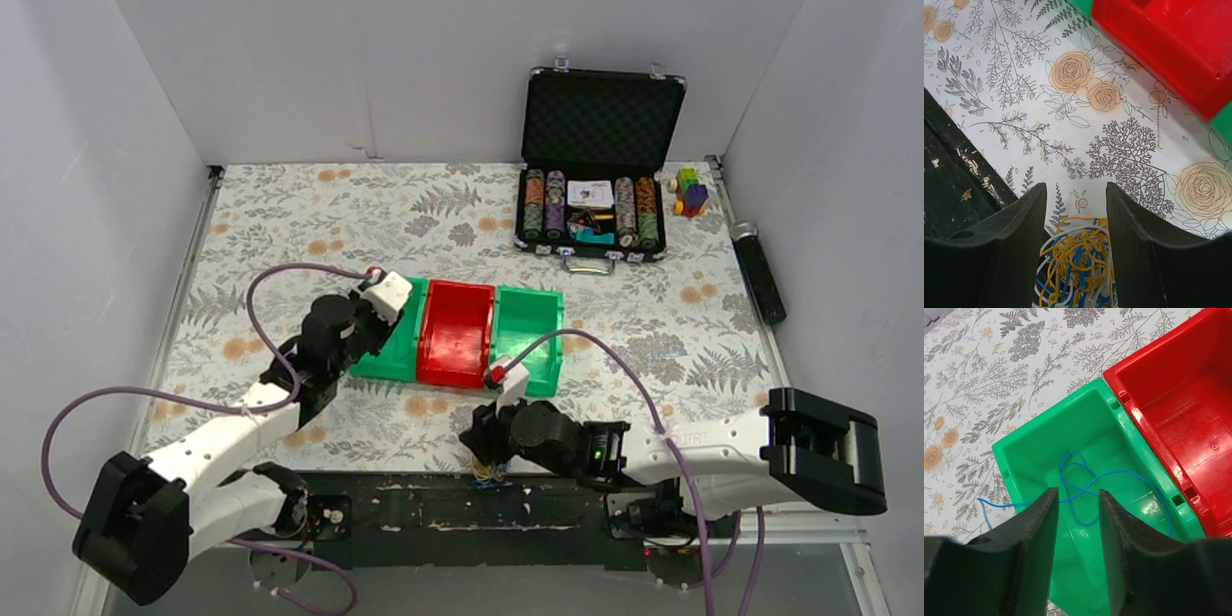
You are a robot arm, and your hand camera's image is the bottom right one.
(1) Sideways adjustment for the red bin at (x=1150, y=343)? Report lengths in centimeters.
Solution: My estimate is 6cm right.
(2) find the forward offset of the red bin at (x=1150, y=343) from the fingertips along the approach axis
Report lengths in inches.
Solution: About 5in.
